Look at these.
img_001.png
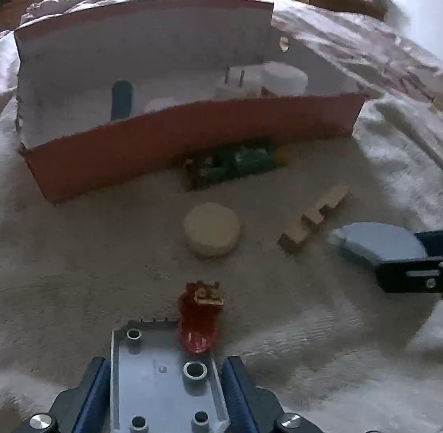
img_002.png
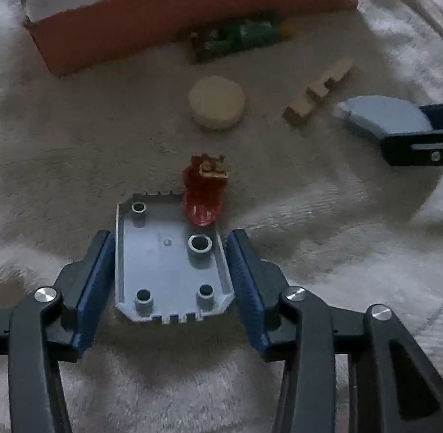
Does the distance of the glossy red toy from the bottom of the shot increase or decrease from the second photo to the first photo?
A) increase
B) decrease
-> B) decrease
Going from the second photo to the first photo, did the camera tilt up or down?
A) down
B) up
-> B) up
